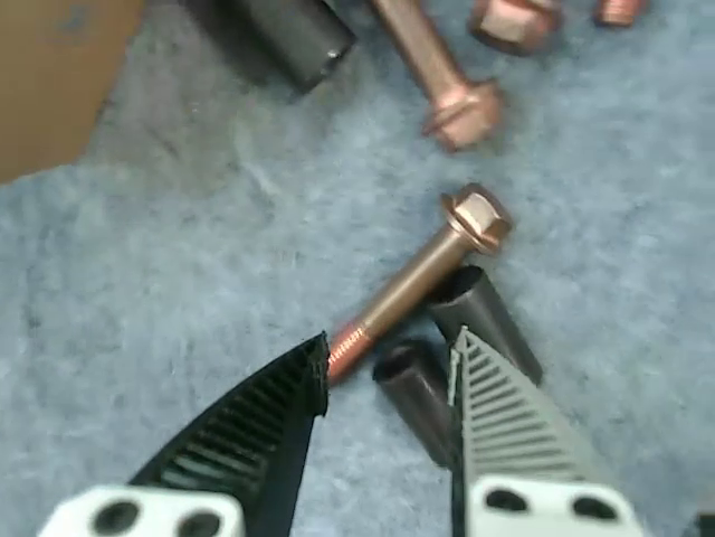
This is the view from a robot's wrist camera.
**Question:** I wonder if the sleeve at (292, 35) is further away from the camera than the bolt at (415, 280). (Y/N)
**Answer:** N

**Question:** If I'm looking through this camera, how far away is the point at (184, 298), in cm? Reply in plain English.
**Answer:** The depth of the point at (184, 298) is 14.4 centimeters.

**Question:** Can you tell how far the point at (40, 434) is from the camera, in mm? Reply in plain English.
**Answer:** Looking through the camera, the point at (40, 434) is about 167 millimeters away.

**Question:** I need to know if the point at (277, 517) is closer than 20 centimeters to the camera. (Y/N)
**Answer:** Y

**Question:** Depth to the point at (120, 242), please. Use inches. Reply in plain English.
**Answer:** Relative to the camera, the point at (120, 242) sits at a depth of 5.5 inches.

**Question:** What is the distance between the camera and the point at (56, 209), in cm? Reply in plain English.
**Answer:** The distance between the lens and the point at (56, 209) is 13.8 centimeters.

